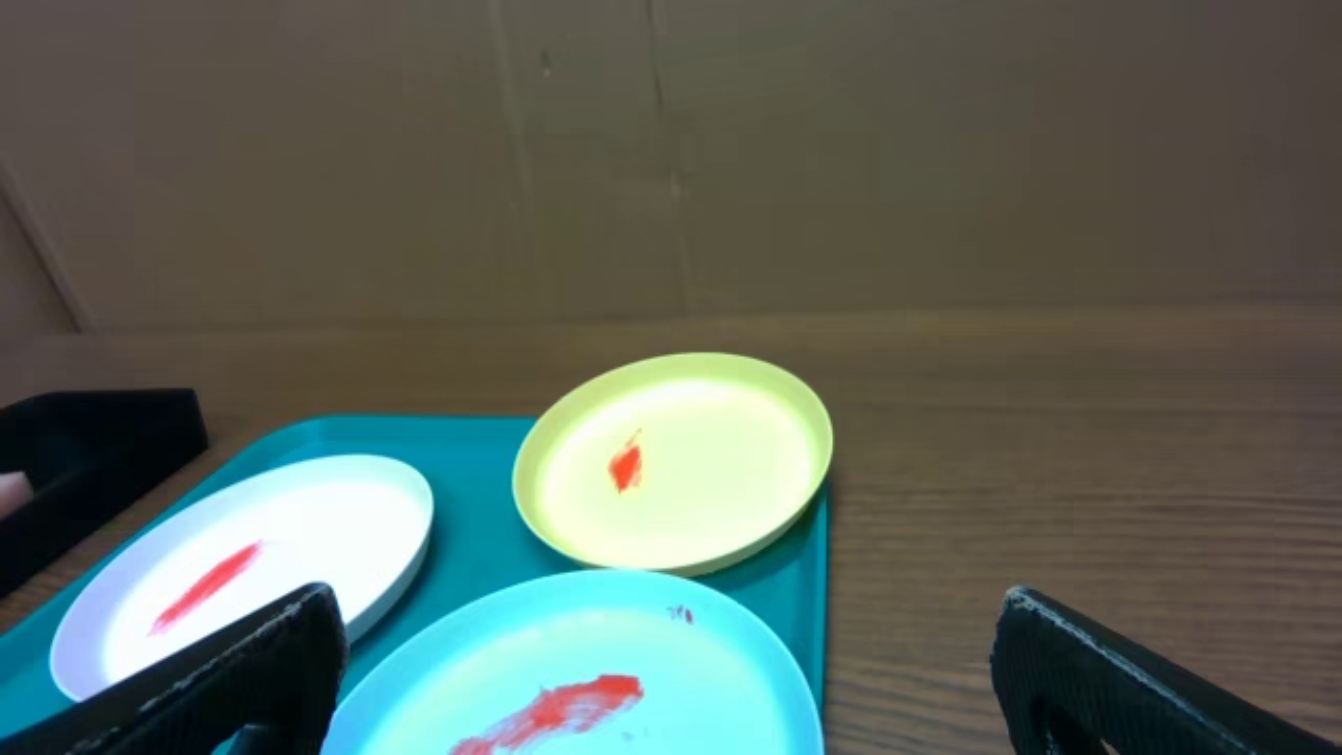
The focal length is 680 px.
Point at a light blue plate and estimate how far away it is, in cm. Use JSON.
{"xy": [594, 661], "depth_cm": 28.7}
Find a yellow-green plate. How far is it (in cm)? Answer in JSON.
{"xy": [674, 460], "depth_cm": 41.4}
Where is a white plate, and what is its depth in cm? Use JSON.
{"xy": [323, 521], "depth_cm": 42.1}
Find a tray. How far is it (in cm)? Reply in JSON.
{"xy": [487, 554], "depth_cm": 37.4}
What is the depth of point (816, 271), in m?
0.619
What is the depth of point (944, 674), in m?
0.272
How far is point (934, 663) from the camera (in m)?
0.278
